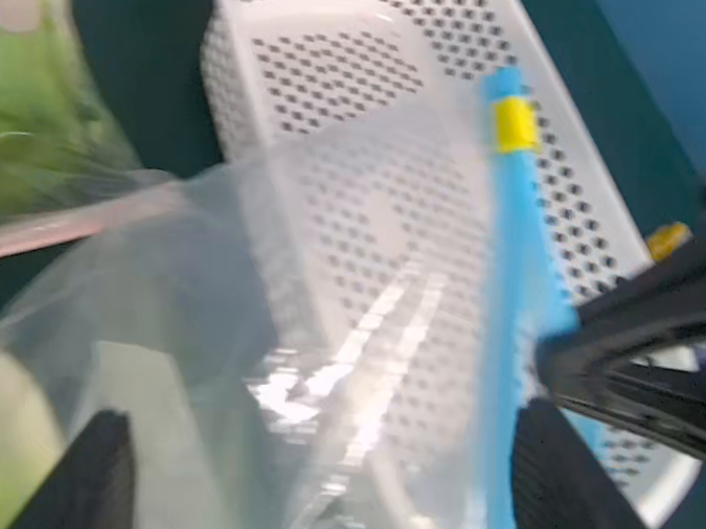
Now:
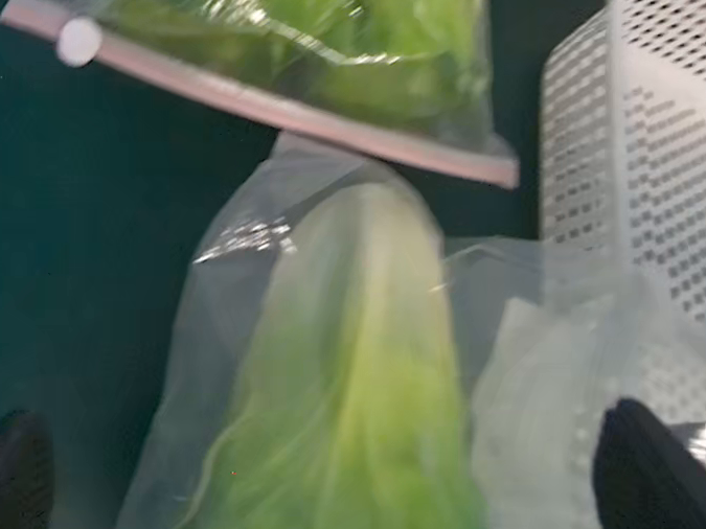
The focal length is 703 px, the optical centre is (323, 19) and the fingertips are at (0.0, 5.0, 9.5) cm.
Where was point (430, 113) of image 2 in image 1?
[64, 177]
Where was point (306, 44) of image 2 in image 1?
out of view
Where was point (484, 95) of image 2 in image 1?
[111, 133]
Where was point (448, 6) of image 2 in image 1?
[20, 67]
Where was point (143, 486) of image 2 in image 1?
out of view
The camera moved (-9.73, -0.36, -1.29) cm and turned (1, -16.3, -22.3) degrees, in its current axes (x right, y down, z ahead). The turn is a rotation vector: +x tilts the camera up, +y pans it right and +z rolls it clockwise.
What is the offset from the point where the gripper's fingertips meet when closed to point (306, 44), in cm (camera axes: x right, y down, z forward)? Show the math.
Match in image 1: out of view, so can't triangulate
Depth by eye ≈ 29.2 cm
Right of the camera = (x - centre x) × depth / focal length = (306 - 323) × 29.2 / 703 = -0.7 cm
Down from the camera = (y - centre y) × depth / focal length = (44 - 19) × 29.2 / 703 = 1.0 cm
Offset = (right, down, depth) - fingertips = (-0.7, 1.0, 29.2) - (0.0, 5.0, 9.5) = (-0.7, -4.0, 19.7) cm
Would the fingertips close on that exact spot? no
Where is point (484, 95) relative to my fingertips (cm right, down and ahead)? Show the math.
Match in image 1: (111, 133)
Lens distortion: small
Without the rotation = (111, 133) rotated by (-1, 16.3, 22.3) degrees = (284, 92)
Shift in x = 284 - 484 = -200 px
Pixels from centre = 284 - 323 = -39 px
Depth = (focal length × move right - pixels from centre × move ahead) / shift = (703 × (-9.73) - (-39) × (-1.29)) / (-200) = (-6840.19 - 50.31) / (-200) = -6890.5 / (-200) = 34.5 cm
Right of the camera ≈ 7.9 cm
Down from the camera ≈ 3.5 cm
Offset = (right, down, depth) - fingertips = (7.9, 3.5, 34.5) - (0.0, 5.0, 9.5) = (7.9, -1.5, 25.0) cm
Would the fingertips close on that exact spot? no
